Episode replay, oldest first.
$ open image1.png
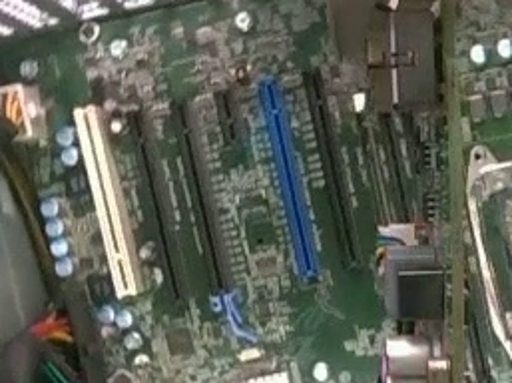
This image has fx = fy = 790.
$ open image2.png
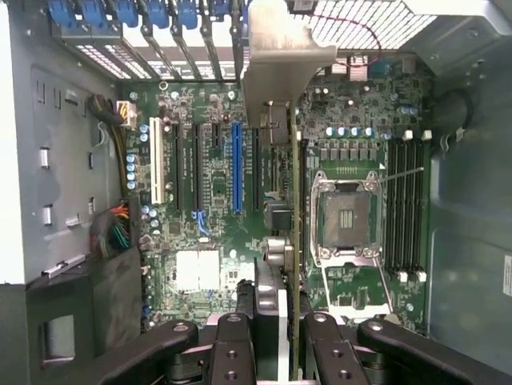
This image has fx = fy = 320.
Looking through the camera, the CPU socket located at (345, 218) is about 33.5 cm away.
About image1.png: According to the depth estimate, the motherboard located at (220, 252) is 35.9 cm from the camera.
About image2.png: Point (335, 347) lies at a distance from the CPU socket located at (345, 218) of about 26.0 cm.
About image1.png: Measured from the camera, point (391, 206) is 35.5 cm away.
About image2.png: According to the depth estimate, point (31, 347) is 19.0 cm from the camera.
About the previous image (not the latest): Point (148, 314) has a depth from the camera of 36.9 cm.
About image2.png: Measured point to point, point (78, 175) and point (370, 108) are 28.4 cm apart.
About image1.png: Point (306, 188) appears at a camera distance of 36.1 cm.
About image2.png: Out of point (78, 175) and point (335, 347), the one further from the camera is point (78, 175).
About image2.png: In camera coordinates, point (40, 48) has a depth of 20.3 cm.
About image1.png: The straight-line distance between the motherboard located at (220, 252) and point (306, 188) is 4.8 cm.
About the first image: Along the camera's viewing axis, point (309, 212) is 36.0 cm out.
